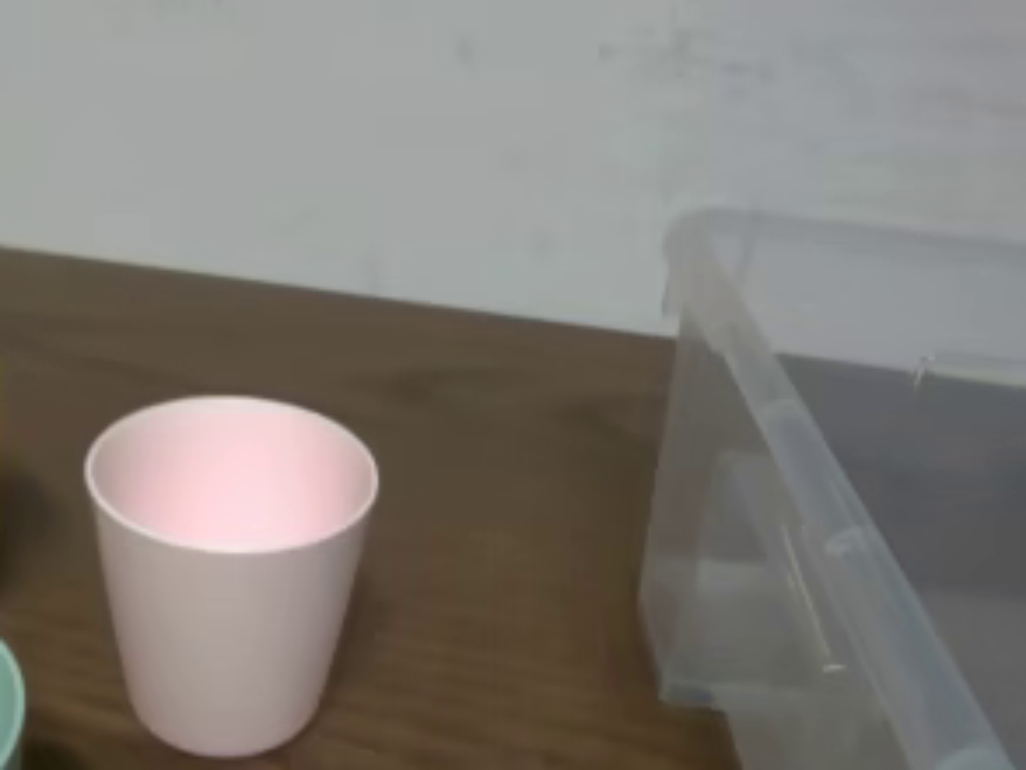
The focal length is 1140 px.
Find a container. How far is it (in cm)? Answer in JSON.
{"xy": [992, 428], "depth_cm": 38.8}
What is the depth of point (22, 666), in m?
0.355
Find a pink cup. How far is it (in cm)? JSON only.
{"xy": [229, 481], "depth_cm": 34.2}
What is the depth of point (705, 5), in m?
0.524
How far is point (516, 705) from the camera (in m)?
0.361
